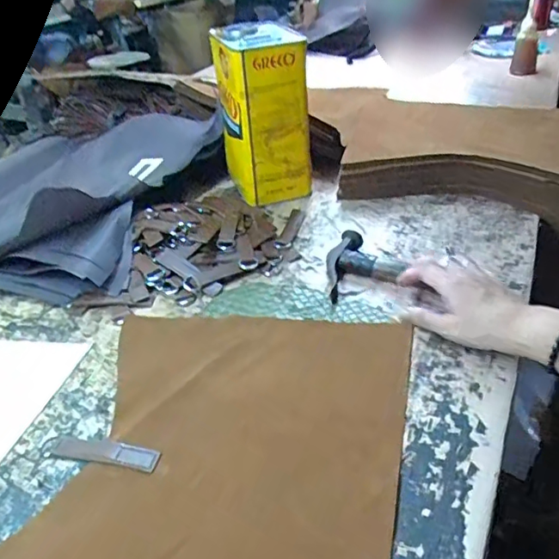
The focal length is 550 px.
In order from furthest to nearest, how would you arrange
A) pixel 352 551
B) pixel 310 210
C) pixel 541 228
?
pixel 310 210 → pixel 541 228 → pixel 352 551

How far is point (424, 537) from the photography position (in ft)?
1.276

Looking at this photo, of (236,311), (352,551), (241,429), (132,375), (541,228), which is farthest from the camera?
(541,228)

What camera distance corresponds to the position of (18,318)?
2.149ft

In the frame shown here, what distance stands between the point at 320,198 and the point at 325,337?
0.349 meters

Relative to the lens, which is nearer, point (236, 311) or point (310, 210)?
point (236, 311)

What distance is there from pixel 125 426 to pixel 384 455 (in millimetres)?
231

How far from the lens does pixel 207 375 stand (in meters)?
0.540

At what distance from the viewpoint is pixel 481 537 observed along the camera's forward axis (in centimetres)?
38.6

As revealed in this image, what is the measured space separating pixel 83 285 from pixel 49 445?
0.766ft

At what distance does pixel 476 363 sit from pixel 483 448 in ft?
0.327

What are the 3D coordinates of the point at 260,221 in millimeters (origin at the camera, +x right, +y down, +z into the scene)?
(-28, -83, 785)

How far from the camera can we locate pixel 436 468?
0.435 m

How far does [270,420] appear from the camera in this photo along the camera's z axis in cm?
49.0

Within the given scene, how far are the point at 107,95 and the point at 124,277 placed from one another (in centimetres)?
76.3

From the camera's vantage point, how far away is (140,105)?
1.091 meters

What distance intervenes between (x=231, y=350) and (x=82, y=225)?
271mm

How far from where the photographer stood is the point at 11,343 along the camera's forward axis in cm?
61.2

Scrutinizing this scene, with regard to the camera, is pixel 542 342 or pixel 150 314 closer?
pixel 542 342

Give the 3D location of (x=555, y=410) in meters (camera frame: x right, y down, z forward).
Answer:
(0.447, 0.213, 0.886)

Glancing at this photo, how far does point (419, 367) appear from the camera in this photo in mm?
533

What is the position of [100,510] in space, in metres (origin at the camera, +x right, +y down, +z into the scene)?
(-0.140, 0.180, 0.425)

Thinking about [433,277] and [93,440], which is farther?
[433,277]
